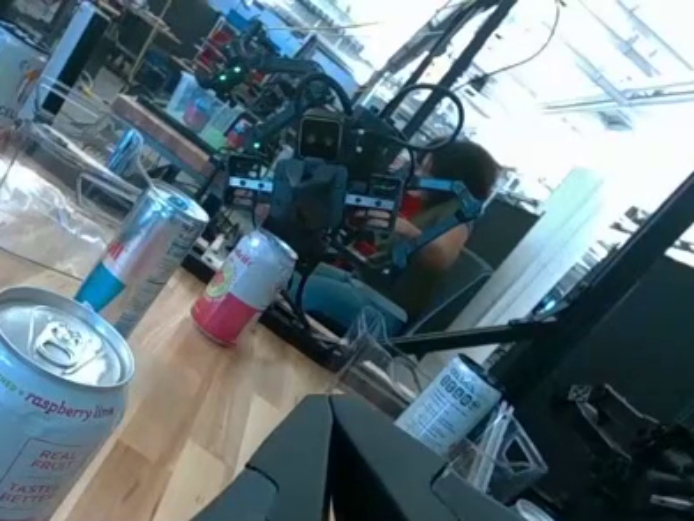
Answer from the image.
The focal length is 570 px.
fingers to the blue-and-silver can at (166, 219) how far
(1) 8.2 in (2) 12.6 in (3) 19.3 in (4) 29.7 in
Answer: (2)
